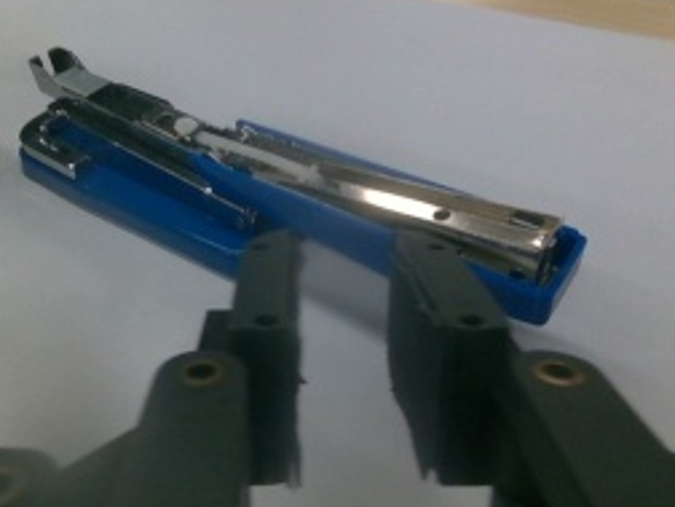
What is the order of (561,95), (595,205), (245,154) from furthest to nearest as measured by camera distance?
(561,95) > (595,205) > (245,154)

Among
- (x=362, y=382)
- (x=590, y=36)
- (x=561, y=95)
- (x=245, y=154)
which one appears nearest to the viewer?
(x=362, y=382)

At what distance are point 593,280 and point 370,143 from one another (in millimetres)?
98

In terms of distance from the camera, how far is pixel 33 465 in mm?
61

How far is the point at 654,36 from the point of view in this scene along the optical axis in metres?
0.324

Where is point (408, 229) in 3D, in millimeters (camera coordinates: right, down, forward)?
(18, -6, 150)

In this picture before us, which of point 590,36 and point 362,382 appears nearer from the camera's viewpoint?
point 362,382

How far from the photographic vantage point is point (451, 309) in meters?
0.076

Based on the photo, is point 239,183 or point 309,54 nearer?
point 239,183

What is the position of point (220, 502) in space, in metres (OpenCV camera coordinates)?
(-0.010, 0.022, 0.051)

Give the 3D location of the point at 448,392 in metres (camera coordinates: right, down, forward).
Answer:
(0.013, 0.017, 0.073)

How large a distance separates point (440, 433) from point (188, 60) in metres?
0.268

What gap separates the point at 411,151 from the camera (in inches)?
8.97

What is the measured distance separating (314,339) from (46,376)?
78 millimetres

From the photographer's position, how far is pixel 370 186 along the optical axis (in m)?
0.159

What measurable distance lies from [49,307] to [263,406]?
133 mm

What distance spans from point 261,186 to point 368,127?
86 millimetres

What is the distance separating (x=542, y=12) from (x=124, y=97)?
0.262 m

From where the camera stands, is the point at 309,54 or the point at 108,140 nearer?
the point at 108,140

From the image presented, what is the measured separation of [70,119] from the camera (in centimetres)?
21.9

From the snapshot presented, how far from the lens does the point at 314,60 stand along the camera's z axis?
0.936 ft

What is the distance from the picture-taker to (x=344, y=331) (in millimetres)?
168

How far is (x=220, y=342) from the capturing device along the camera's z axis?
0.081m
